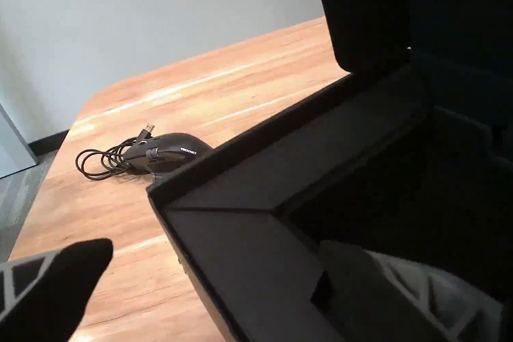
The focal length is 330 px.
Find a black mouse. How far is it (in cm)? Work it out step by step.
Pixel: (159, 154)
Edges: (126, 161), (208, 144)
Size in the image = sqrt((208 - 126)^2 + (161 - 144)^2) = 84 px
Real size ≈ 10.7 cm
Distance = focal length * real size / size in the image = 330 * 10.7 / 84 = 42.0 cm
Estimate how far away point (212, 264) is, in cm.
13.5
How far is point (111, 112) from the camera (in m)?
0.636
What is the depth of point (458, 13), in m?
0.170
